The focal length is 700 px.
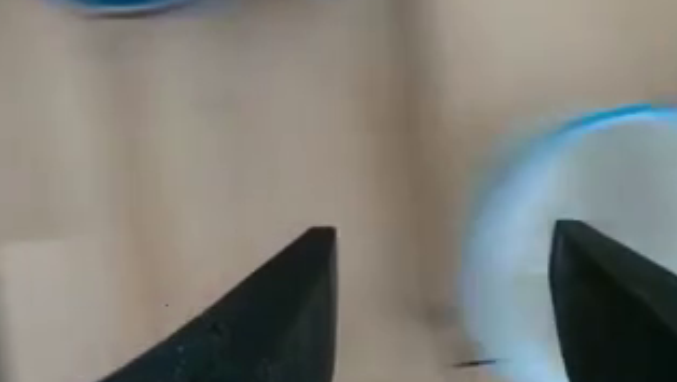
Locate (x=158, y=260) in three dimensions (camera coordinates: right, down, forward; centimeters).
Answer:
(-8.4, 3.2, 33.5)

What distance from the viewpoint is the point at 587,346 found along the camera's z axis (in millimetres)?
94

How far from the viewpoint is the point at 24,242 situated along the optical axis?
1.112 ft

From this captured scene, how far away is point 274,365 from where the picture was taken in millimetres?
67

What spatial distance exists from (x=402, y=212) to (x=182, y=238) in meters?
0.10

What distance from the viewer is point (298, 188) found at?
32.4 centimetres

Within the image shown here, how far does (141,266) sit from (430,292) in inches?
5.35

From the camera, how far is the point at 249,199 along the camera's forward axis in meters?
0.33

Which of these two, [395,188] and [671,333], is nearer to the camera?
[671,333]

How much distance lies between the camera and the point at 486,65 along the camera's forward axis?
0.988 ft

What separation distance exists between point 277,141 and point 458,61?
0.292ft

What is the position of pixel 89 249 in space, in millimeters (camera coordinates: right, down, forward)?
(-116, 27, 337)

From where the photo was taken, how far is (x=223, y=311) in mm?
76

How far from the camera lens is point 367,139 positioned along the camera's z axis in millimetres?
318

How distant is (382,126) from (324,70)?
3.6 cm

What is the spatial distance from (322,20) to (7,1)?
0.14m

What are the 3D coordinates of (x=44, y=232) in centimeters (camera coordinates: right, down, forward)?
(-13.8, 1.9, 33.7)

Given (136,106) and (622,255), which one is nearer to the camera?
(622,255)

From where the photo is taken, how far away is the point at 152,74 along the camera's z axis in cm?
31.9

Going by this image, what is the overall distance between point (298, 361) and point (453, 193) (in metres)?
0.25
